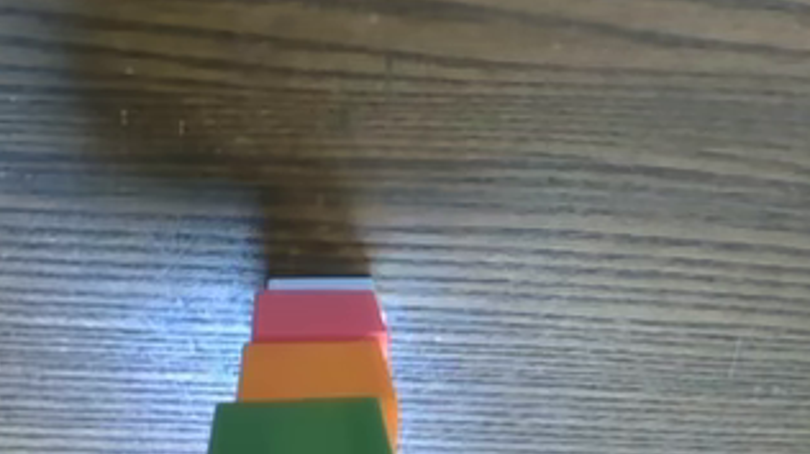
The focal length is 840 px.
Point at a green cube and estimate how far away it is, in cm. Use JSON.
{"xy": [314, 445], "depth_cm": 10.5}
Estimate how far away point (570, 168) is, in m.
0.198
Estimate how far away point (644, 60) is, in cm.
19.0
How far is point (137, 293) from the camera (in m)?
0.206
